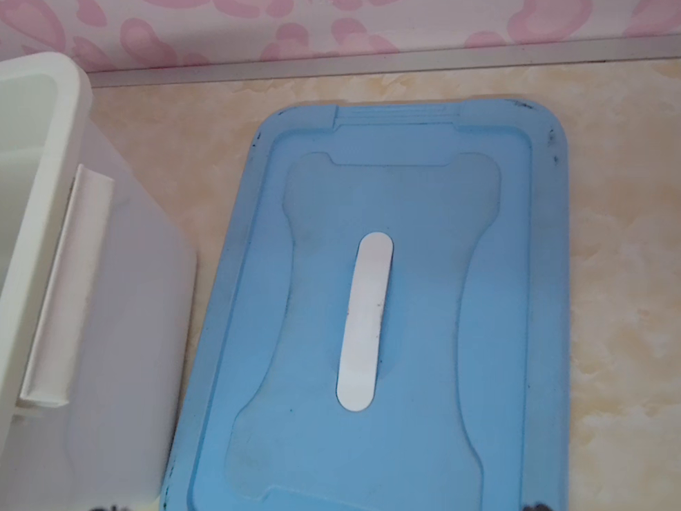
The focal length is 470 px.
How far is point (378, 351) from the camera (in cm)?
30.2
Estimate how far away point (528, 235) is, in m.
0.30
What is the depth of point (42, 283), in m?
0.19
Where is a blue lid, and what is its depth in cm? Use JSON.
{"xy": [371, 355], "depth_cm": 30.0}
